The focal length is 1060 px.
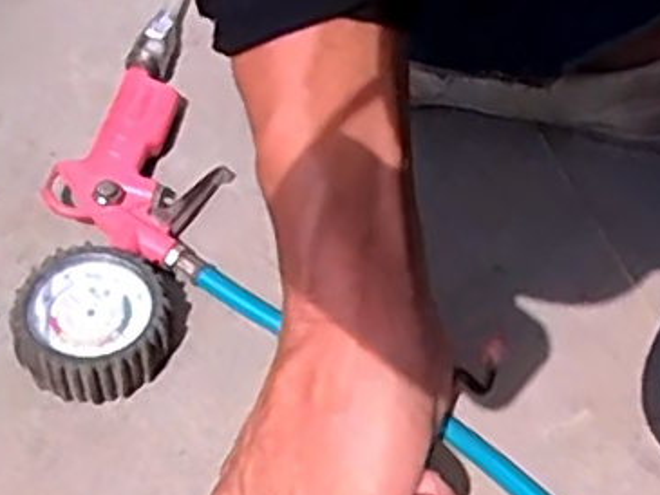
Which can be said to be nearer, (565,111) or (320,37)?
(320,37)

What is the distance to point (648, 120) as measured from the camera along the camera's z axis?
576 millimetres

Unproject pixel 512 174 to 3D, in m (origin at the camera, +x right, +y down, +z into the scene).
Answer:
(0.099, -0.040, 0.584)

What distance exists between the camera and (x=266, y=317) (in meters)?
0.508

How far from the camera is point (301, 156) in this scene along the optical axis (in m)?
0.334

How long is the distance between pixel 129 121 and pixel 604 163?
0.854 feet

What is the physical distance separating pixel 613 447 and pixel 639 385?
3.7cm

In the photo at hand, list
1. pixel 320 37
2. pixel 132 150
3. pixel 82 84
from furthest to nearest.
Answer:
pixel 82 84, pixel 132 150, pixel 320 37

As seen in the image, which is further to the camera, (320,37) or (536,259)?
(536,259)

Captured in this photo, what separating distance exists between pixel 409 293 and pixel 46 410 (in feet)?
0.707

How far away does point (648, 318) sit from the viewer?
1.753 feet

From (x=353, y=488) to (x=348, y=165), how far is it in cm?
10.0

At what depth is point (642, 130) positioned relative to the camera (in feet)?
1.902

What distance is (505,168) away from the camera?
22.92 inches

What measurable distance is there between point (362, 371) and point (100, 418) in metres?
0.195

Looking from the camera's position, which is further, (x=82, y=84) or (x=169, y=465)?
(x=82, y=84)

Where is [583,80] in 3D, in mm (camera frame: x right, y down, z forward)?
(128, -85, 548)

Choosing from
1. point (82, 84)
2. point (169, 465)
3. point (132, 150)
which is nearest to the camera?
point (169, 465)

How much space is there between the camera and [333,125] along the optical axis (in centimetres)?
33.7

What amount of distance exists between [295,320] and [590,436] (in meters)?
0.209

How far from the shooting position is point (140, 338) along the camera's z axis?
0.468 meters

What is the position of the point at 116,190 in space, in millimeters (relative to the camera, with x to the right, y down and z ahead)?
(-106, -28, 524)

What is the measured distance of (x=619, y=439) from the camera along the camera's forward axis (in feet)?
1.613
